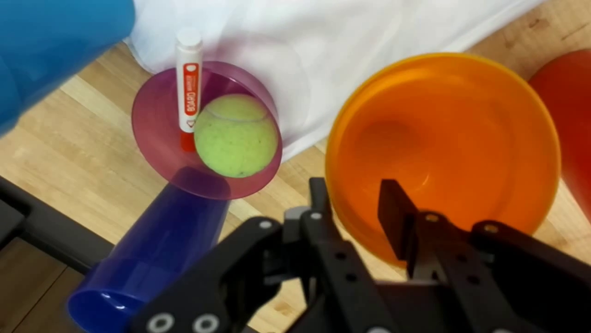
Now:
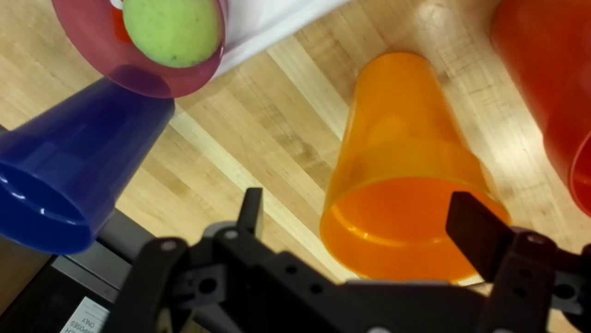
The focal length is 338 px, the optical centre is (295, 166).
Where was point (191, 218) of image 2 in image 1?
hidden
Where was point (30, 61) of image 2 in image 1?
[104, 170]
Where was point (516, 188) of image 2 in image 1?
[573, 240]
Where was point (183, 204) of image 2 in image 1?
hidden
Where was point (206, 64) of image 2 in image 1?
[265, 168]
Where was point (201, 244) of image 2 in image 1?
on the gripper
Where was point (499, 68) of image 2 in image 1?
hidden
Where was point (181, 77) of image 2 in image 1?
[244, 182]
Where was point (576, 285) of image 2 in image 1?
on the gripper
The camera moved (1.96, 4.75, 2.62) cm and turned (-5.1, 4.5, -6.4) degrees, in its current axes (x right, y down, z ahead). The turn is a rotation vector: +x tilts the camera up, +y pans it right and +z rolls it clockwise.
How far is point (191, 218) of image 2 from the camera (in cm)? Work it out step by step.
In image 1: hidden, so can't triangulate
Depth by eye ≈ 44.0 cm
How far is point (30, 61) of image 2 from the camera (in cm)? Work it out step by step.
In image 1: (104, 170)
Lens distortion: small
Corrected for the turn = (104, 170) rotated by (5.1, -4.5, 6.4) degrees = (69, 115)
Parallax in y = 115 - 61 = 54 px
Pixels from centre = 115 - 166 = -51 px
Depth = (focal length * move down - pixels from centre * move ahead) / parallax = (338 * 4.75 - (-51) * 2.62) / 54 = (1605.5 - (-133.62)) / 54 = 1739.12 / 54 = 32.2 cm
